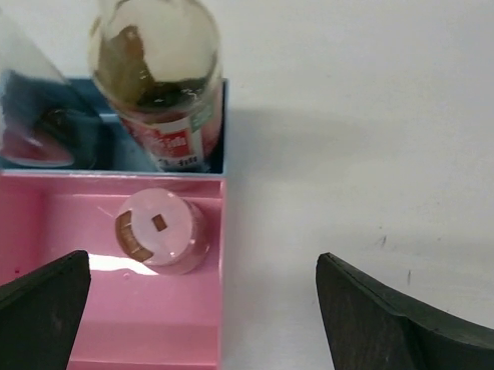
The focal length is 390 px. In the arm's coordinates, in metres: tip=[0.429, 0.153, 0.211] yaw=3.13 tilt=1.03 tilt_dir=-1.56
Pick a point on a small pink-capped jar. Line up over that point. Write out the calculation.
Small pink-capped jar: at (161, 229)
Spot straight below the gripper: (217, 269)
Gap right in the picture ≈ -0.029 m
Gap up in the picture ≈ 0.022 m
Picture right, in the arm's axes = (cos(yaw), sin(yaw)) = (cos(3.13), sin(3.13)) = (-1.000, 0.012)
Picture up, in the arm's axes = (-sin(yaw), cos(yaw)) = (-0.012, -1.000)
Move = gap right × picture right + gap up × picture up = -0.029 × (-1.000, 0.012) + 0.022 × (-0.012, -1.000) = (0.029, -0.022) m
Target = tip + move = (0.429, 0.153) + (0.029, -0.022) = (0.458, 0.131) m
Distance to move = √(0.029² + (-0.022)²) = 0.036 m
Lined up before moving (within 0.02 m)? 0.036 ≥ 0.02, so no
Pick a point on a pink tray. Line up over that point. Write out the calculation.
Pink tray: at (148, 339)
Spot straight below the gripper: (217, 269)
Gap right in the picture ≈ -0.057 m
Gap up in the picture ≈ -0.059 m
Picture right, in the arm's axes = (cos(yaw), sin(yaw)) = (cos(3.13), sin(3.13)) = (-1.000, 0.012)
Picture up, in the arm's axes = (-sin(yaw), cos(yaw)) = (-0.012, -1.000)
Move = gap right × picture right + gap up × picture up = -0.057 × (-1.000, 0.012) + (-0.059) × (-0.012, -1.000) = (0.058, 0.058) m
Target = tip + move = (0.429, 0.153) + (0.058, 0.058) = (0.487, 0.211) m
Distance to move = √(0.058² + 0.058²) = 0.082 m
Lined up before moving (within 0.02 m)? 0.082 ≥ 0.02, so no
